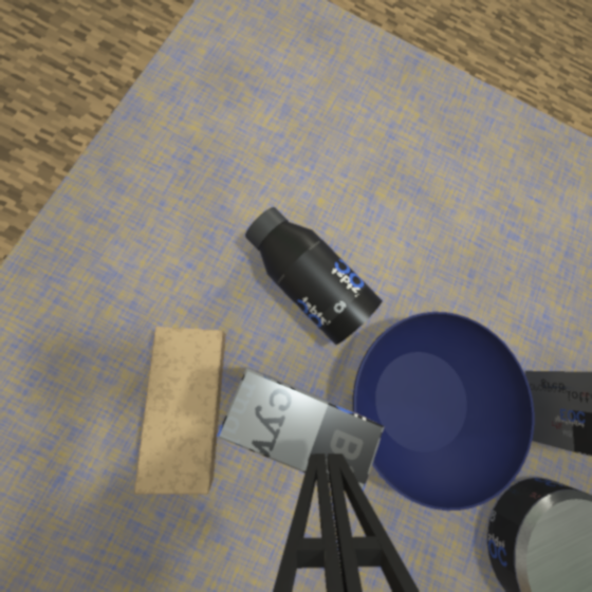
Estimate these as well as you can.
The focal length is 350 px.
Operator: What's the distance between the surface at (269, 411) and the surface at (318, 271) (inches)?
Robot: 4.5 inches
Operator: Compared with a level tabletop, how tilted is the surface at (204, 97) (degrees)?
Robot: 0°
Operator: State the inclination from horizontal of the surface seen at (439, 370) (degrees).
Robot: 0°
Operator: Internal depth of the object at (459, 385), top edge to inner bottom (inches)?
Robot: 1.3 inches
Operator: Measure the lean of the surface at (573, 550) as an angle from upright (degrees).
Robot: 90°
